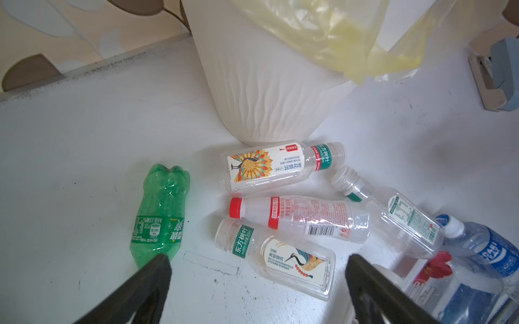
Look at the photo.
Someone named the side of the peacock-label bottle at (289, 260) that the green bottle at (159, 220) is on and got it wrong. Which side did they name, right or left?
Right
If you cut the photo vertically between the peacock-label bottle at (289, 260) and the green bottle at (159, 220), would the green bottle at (159, 220) be on the left-hand piece?
Yes
